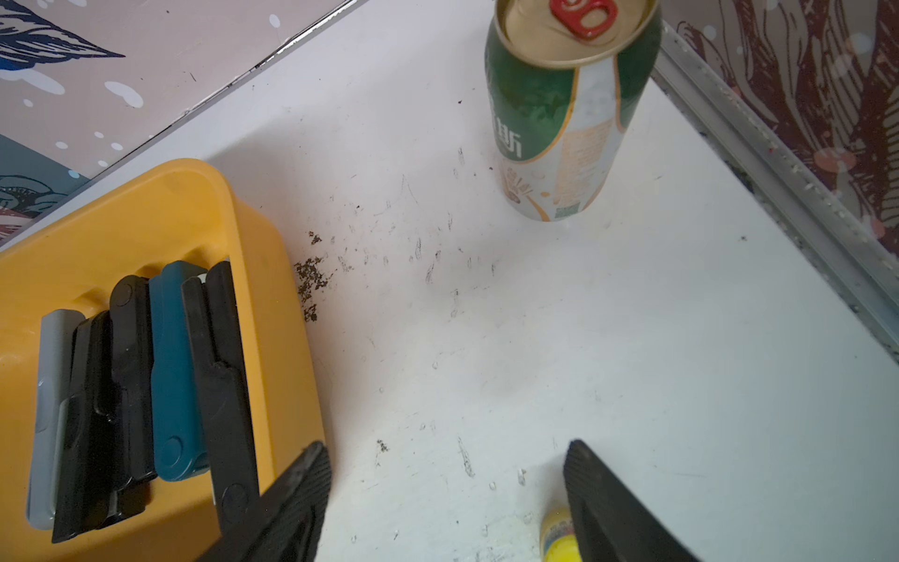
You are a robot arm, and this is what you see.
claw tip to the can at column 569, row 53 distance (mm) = 128
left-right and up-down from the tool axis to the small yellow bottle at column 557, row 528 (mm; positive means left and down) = -53, 84
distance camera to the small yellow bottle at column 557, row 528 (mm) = 155
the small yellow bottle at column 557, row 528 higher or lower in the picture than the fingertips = lower
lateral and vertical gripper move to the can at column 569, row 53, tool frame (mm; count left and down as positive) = -40, -103
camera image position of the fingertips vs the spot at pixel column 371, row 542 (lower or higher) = higher
